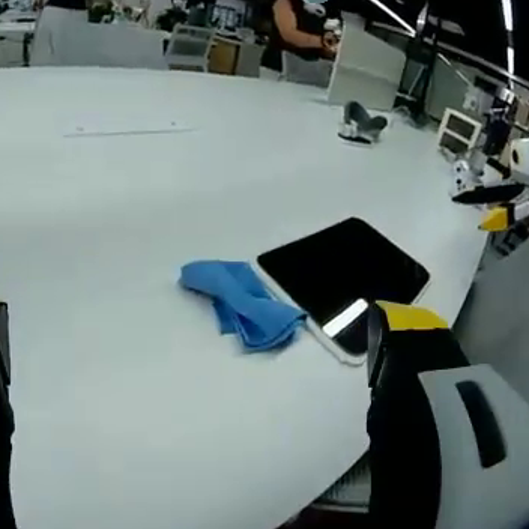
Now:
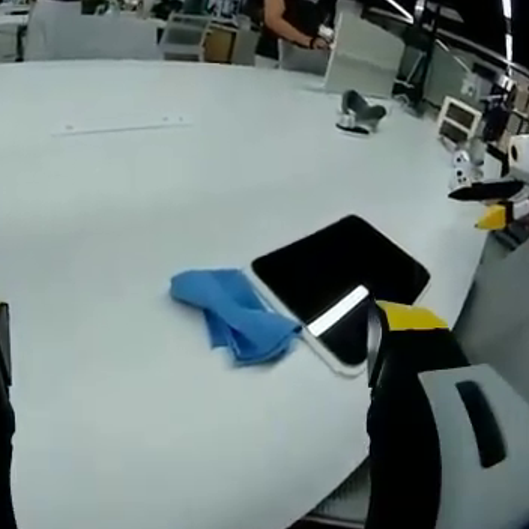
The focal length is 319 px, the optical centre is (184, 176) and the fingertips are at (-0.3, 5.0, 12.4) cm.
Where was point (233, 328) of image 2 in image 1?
[241, 315]
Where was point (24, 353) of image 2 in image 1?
[28, 342]
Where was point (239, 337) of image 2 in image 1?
[247, 323]
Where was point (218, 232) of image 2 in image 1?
[222, 229]
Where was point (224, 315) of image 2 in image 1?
[232, 303]
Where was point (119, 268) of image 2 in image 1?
[128, 259]
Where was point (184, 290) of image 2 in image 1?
[194, 279]
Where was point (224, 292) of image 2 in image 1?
[234, 280]
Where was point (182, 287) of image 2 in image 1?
[192, 276]
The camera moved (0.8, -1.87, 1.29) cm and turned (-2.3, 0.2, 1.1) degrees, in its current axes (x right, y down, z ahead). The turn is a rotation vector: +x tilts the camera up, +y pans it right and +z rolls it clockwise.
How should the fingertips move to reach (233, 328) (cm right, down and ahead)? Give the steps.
Match in image 1: (241, 315)
Lens distortion: too large to triangulate
Depth by eye ≈ 24.2 cm
Right of the camera ≈ 4.1 cm
Down from the camera ≈ 12.6 cm
From the fingertips = (right, down, depth) - fingertips = (4.1, 12.6, 24.2) - (-0.3, 5.0, 12.4) = (4.4, 7.6, 11.8) cm
Between the fingers? no
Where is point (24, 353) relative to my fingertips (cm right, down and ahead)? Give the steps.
Match in image 1: (28, 342)
Lens distortion: too large to triangulate
Depth by eye ≈ 20.4 cm
Right of the camera ≈ -12.9 cm
Down from the camera ≈ 14.3 cm
From the fingertips = (right, down, depth) - fingertips = (-12.9, 14.3, 20.4) - (-0.3, 5.0, 12.4) = (-12.6, 9.3, 8.0) cm
Between the fingers? no
